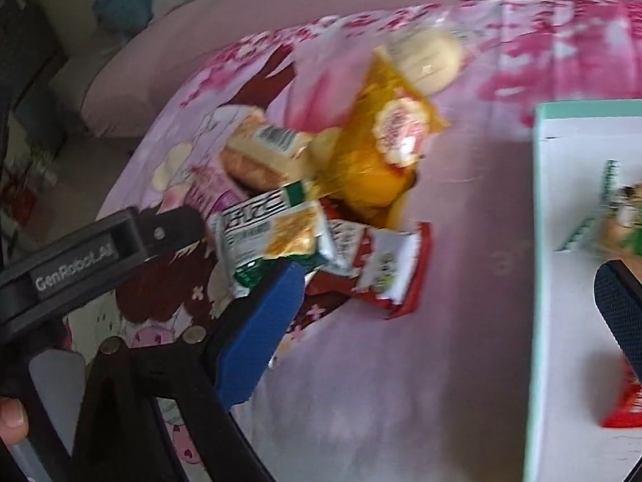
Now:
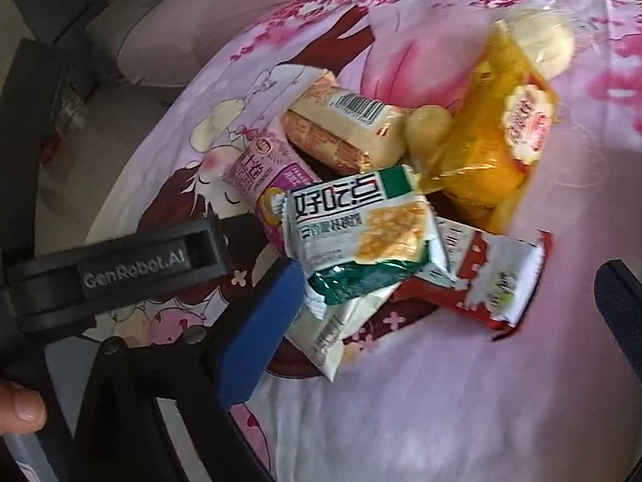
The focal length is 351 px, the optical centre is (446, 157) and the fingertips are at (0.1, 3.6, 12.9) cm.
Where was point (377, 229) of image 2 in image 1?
[281, 232]
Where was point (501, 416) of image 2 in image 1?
[408, 387]
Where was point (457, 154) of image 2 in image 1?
[339, 165]
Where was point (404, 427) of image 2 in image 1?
[330, 403]
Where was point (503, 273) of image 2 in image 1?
[384, 259]
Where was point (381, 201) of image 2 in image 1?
[285, 210]
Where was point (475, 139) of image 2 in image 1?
[352, 151]
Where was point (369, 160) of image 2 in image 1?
[288, 180]
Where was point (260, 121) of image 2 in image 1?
[205, 159]
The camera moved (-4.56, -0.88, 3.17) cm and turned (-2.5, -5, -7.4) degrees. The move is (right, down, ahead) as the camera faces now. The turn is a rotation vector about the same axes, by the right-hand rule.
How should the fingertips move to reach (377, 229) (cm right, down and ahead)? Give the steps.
Match in image 1: (281, 232)
Lens distortion: too large to triangulate
Depth by eye ~ 13.8 cm
Right of the camera = (x - centre x) * depth / focal length = (377 - 446) * 13.8 / 351 = -2.7 cm
Down from the camera = (y - centre y) * depth / focal length = (229 - 157) * 13.8 / 351 = 2.8 cm
Offset = (right, down, depth) - fingertips = (-2.7, 2.8, 13.8) - (0.1, 3.6, 12.9) = (-2.8, -0.8, 0.9) cm
Between the fingers? maybe
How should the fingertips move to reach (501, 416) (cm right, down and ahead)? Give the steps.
Match in image 1: (408, 387)
Lens distortion: too large to triangulate
Depth by eye ~ 12.4 cm
Right of the camera ~ 2.4 cm
Down from the camera ~ 11.5 cm
Offset = (right, down, depth) - fingertips = (2.4, 11.5, 12.4) - (0.1, 3.6, 12.9) = (2.3, 7.9, -0.5) cm
Between the fingers? no
